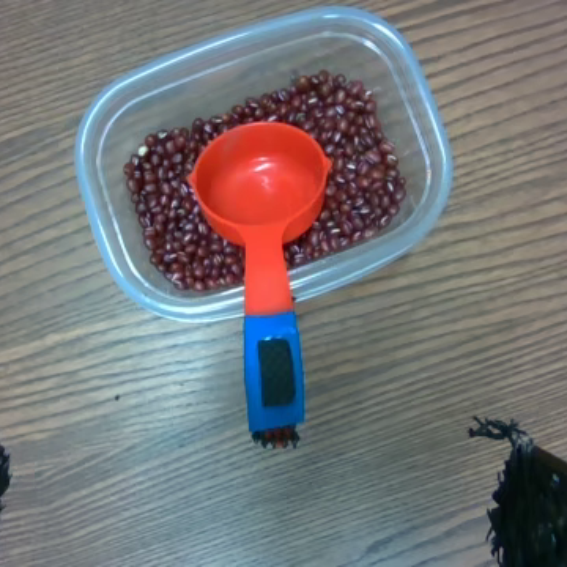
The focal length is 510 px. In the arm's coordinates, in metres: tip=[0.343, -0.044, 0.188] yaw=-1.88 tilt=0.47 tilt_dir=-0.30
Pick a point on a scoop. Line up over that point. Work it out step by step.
Scoop: at (262, 237)
Going straight down, the gripper lands at: (258, 382)
Gap right in the picture ≈ 0.000 m
Gap up in the picture ≈ 0.060 m
Picture right, in the arm's axes = (cos(yaw), sin(yaw)) = (cos(-1.88), sin(-1.88)) = (-0.304, -0.953)
Picture up, in the arm's axes = (-sin(yaw), cos(yaw)) = (0.953, -0.304)
Move = gap right × picture right + gap up × picture up = 0.000 × (-0.304, -0.953) + 0.060 × (0.953, -0.304) = (0.057, -0.018) m
New position = tip + move = (0.343, -0.044) + (0.057, -0.018) = (0.400, -0.062) m
Distance to move = √(0.057² + (-0.018)²) = 0.060 m
Lined up already (within 0.02 m)? 0.060 ≥ 0.02, so no
